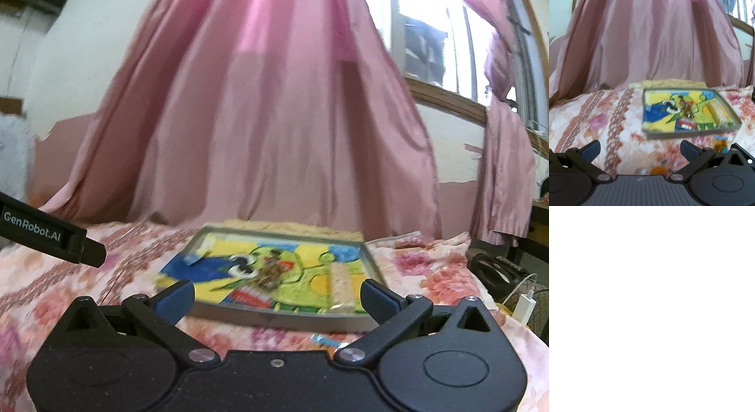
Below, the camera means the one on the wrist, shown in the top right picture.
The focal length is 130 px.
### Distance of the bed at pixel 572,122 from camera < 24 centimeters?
No.

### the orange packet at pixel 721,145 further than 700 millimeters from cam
No.

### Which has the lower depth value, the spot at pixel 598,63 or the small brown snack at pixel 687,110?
The small brown snack at pixel 687,110.

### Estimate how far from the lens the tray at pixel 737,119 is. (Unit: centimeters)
Approx. 39.6 centimeters.

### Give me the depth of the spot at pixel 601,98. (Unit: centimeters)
Approx. 53.9 centimeters.

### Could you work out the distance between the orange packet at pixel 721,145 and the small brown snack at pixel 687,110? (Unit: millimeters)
Approx. 180 millimeters.

